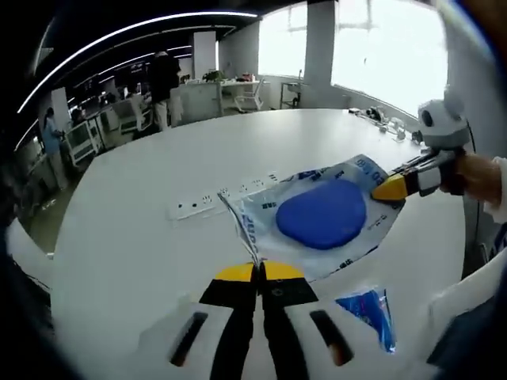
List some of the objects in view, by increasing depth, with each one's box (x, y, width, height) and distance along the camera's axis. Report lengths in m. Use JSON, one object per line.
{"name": "blue round object", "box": [276, 179, 90, 71], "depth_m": 0.163}
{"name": "white power strip", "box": [169, 173, 111, 48], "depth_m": 0.338}
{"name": "white office chair", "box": [112, 98, 37, 37], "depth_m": 1.685}
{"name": "white office chair", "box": [129, 94, 25, 37], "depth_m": 1.983}
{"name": "white office chair", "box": [234, 78, 31, 34], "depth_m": 2.365}
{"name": "green potted plant", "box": [202, 70, 24, 12], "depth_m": 2.789}

